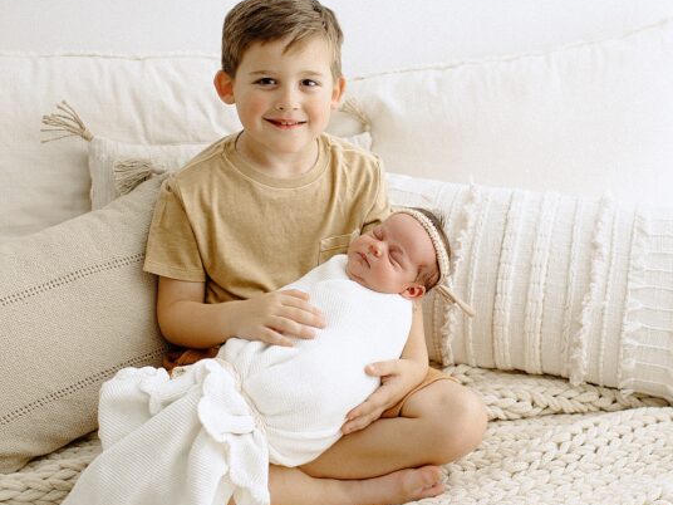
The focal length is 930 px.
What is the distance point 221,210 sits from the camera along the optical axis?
1.30 m

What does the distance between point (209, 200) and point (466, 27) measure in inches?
29.1

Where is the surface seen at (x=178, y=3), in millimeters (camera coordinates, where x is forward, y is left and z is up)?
(1714, 291, 461)

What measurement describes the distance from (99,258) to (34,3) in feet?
2.12

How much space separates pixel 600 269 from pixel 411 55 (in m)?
0.68

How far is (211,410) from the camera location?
41.7 inches

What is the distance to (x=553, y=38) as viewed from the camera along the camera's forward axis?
1796mm

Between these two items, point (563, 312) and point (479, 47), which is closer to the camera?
point (563, 312)

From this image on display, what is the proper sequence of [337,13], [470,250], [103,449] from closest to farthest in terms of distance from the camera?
[103,449] < [470,250] < [337,13]

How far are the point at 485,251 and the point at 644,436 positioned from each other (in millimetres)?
331

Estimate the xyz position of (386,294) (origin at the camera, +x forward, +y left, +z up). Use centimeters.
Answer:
(122, -7, -5)

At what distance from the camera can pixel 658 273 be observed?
4.18 feet

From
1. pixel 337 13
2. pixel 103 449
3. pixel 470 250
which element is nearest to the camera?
pixel 103 449

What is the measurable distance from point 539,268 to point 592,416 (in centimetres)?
22

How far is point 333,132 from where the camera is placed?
1.56m

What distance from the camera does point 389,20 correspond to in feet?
5.78

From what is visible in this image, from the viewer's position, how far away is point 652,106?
1.55 meters

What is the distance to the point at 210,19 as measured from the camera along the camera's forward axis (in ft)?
5.66

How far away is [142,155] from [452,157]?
0.50 metres

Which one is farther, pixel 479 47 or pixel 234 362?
pixel 479 47

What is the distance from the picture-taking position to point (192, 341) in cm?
126

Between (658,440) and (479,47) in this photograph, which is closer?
(658,440)

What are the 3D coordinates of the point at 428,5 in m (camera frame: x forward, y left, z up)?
(1.76, -0.18, 0.48)
